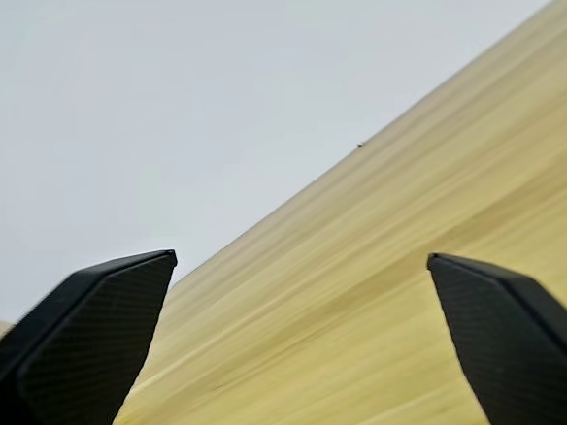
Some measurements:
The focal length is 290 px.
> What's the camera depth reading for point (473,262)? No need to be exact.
8 cm
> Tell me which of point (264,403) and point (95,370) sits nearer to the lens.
point (95,370)
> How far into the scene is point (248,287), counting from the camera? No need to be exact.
47 cm
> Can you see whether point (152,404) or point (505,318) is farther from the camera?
point (152,404)
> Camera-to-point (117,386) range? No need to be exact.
7 cm
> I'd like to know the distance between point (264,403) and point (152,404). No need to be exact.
20 cm
